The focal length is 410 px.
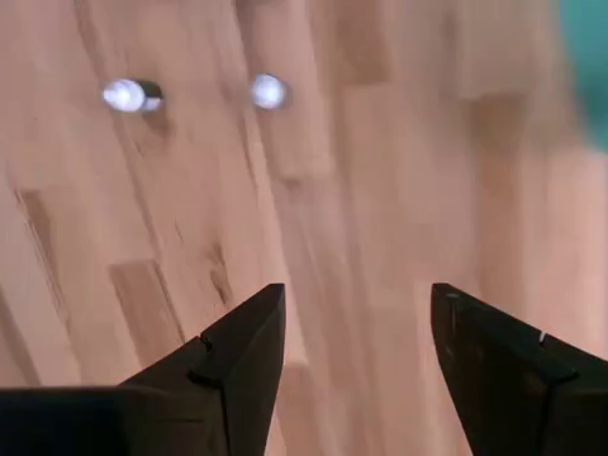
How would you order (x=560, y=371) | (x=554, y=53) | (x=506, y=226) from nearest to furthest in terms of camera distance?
1. (x=560, y=371)
2. (x=554, y=53)
3. (x=506, y=226)

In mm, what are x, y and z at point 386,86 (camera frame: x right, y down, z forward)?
(53, -89, 257)

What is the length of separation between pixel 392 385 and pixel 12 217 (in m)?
0.309

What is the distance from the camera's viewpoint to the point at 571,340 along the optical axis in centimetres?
29.5

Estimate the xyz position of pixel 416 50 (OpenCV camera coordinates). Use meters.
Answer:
(0.069, -0.110, 0.250)

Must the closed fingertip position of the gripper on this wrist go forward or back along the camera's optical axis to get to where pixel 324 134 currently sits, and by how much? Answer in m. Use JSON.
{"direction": "forward", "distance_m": 0.160}

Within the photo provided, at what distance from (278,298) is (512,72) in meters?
0.234

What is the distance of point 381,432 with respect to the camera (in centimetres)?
32.9

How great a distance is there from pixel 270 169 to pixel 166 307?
13.3cm

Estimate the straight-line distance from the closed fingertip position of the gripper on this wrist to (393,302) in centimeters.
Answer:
19.8

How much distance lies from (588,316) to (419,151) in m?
0.176

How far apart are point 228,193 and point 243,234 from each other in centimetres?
3.1

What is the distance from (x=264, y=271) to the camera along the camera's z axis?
0.298m

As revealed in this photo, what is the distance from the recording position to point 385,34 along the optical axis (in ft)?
0.817

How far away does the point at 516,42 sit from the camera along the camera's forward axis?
0.802 ft

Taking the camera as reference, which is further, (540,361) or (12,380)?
(12,380)

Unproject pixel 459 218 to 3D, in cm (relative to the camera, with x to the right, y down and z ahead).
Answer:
(10.6, -0.6, 27.7)

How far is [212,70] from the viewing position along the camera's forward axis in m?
0.262

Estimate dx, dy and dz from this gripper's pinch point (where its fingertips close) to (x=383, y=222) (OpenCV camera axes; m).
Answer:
(0.040, -0.023, 0.173)

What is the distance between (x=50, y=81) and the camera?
27.2 cm

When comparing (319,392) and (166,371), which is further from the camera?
(319,392)

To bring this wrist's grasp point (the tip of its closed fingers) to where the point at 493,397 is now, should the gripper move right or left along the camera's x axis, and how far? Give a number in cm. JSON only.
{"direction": "right", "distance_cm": 2.0}

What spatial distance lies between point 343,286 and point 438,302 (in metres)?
0.200

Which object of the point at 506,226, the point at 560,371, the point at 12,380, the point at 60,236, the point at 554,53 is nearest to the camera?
the point at 560,371

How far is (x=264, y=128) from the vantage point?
0.270 metres

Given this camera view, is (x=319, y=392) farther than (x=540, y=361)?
Yes

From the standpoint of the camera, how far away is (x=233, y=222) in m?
0.290
